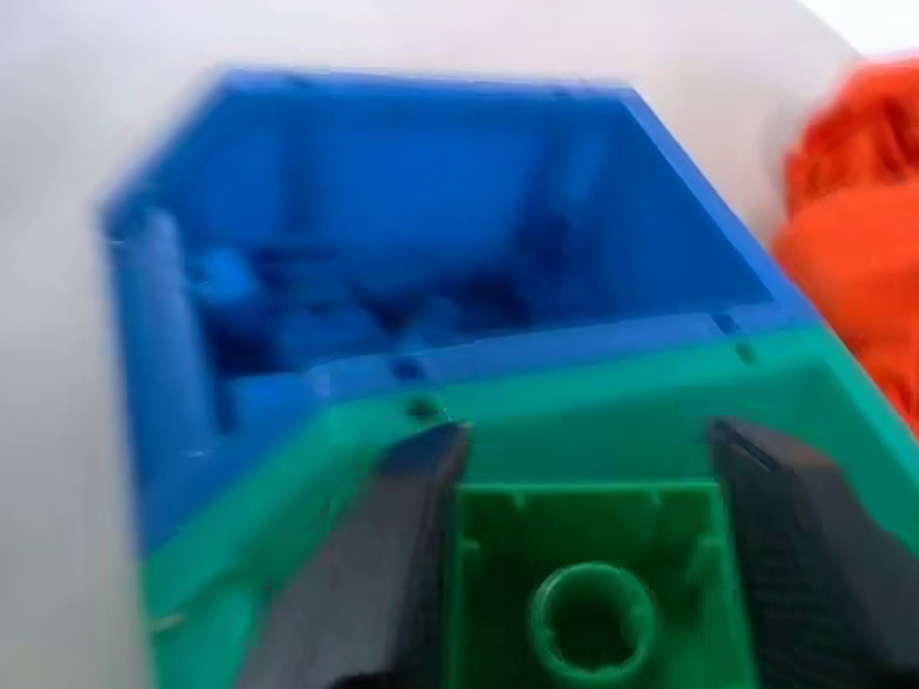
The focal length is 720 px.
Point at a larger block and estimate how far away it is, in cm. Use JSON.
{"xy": [338, 236], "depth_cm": 22.8}
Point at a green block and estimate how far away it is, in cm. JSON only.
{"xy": [604, 686], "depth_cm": 7.4}
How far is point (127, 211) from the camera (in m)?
0.191
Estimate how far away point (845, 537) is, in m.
0.065
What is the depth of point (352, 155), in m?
0.212
